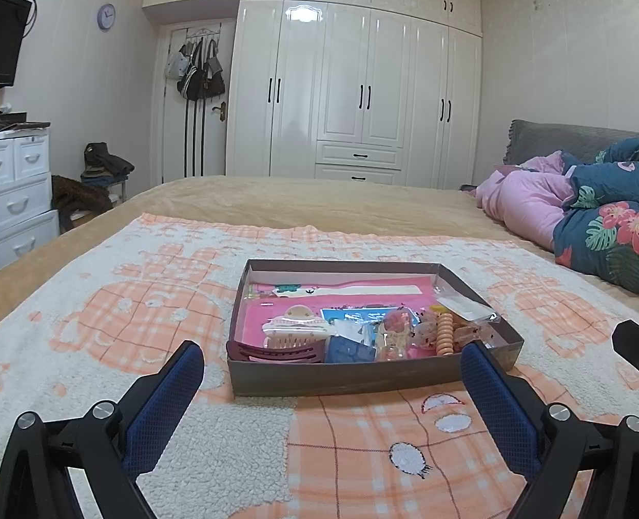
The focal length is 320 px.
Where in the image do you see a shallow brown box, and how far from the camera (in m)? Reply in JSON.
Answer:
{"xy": [371, 379], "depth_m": 0.257}

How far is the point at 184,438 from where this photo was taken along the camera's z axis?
0.189 meters

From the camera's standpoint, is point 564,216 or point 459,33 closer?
point 564,216

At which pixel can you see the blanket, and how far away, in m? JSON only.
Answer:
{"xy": [330, 471], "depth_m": 0.181}

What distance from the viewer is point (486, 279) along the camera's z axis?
50.8 cm

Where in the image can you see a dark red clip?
[274, 355]

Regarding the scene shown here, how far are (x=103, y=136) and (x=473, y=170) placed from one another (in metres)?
3.382

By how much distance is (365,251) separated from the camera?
0.599 m

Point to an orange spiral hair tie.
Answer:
(445,337)

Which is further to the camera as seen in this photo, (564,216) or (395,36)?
(395,36)

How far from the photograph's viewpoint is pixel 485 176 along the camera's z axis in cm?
260.7

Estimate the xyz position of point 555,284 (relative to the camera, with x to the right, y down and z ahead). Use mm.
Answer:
(474, 51, 507)

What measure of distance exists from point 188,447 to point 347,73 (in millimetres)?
2857

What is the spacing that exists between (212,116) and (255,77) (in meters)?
0.729

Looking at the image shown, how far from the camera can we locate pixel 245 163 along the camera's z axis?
261.8cm

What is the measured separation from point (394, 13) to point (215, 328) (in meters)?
3.106

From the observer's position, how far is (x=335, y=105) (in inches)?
98.90

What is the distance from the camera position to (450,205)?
4.357 feet

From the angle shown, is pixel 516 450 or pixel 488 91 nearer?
pixel 516 450

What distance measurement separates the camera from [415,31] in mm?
2281

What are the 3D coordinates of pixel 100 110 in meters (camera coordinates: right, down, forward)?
(-1.742, -1.175, 1.853)
